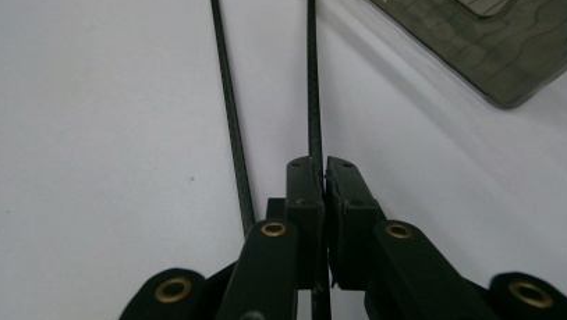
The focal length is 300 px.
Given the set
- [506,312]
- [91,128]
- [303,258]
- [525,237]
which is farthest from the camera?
[91,128]

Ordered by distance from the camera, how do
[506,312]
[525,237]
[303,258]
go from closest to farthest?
[506,312], [303,258], [525,237]

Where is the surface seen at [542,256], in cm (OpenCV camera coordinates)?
(10.4, 3.9, 11.9)

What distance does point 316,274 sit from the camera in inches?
3.07

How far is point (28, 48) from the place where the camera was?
16.3 centimetres

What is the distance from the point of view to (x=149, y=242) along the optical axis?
0.402 feet

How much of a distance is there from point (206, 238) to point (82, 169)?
0.066m

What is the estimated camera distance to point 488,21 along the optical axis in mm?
129

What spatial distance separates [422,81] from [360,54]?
35 millimetres

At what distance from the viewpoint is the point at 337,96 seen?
15.0cm

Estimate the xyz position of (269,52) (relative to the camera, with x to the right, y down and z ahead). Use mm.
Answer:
(-7, -57, 160)

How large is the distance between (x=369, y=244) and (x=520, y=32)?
11.8 cm

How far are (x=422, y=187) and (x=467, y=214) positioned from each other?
0.021 m

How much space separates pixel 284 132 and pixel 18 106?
5.15 inches

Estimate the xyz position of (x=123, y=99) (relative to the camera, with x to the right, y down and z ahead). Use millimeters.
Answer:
(-79, -30, 149)

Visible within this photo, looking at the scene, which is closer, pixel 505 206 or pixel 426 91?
pixel 505 206

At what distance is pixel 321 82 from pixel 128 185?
10.2 cm

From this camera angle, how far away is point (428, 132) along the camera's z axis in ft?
0.461

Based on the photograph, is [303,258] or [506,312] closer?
[506,312]

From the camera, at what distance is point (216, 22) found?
16.6 centimetres

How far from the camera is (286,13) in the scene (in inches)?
6.72

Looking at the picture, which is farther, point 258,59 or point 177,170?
point 258,59

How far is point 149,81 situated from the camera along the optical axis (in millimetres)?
154
